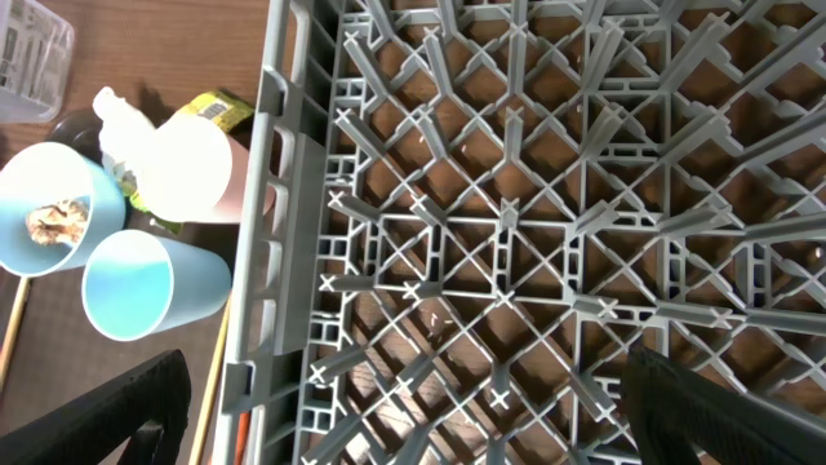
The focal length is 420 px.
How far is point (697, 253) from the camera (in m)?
0.29
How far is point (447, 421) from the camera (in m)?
0.31
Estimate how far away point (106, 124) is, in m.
0.38
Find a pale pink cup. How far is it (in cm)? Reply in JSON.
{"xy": [194, 168], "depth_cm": 29.4}
